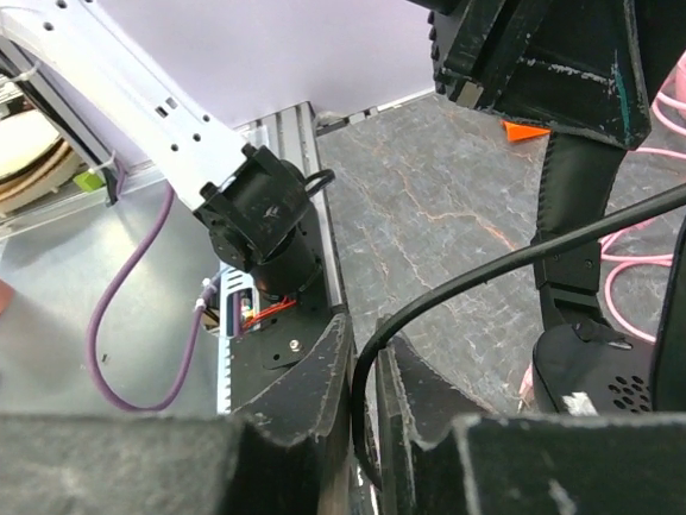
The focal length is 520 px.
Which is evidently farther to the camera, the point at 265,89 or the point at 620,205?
the point at 265,89

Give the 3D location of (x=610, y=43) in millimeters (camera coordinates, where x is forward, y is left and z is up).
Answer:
(184, -99, 79)

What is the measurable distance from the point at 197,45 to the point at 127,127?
316 mm

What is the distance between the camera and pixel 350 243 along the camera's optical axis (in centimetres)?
53.5

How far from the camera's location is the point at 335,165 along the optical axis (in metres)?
0.622

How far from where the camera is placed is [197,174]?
15.63 inches

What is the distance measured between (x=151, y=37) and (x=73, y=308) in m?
0.340

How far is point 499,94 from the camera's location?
0.186 metres

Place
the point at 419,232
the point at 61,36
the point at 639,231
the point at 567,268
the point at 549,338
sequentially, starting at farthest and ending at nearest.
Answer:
the point at 419,232, the point at 639,231, the point at 61,36, the point at 567,268, the point at 549,338

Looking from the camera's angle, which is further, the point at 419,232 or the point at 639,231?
the point at 419,232

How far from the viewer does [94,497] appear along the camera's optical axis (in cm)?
3.1

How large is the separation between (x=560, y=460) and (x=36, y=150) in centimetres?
83.4

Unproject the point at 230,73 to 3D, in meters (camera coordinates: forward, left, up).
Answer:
(0.687, 0.148, 0.243)

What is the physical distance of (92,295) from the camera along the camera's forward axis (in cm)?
61.6

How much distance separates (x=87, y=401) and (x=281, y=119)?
0.427 meters

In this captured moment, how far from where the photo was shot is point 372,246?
0.522 m

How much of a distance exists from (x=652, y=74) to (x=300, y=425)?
0.200 meters

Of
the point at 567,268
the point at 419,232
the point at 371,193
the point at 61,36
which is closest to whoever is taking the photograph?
the point at 567,268

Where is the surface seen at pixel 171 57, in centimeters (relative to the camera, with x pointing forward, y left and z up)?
(66.5, 21.6, 25.3)

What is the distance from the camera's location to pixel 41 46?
370mm

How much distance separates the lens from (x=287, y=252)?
0.463m

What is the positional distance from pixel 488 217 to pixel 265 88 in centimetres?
37.8
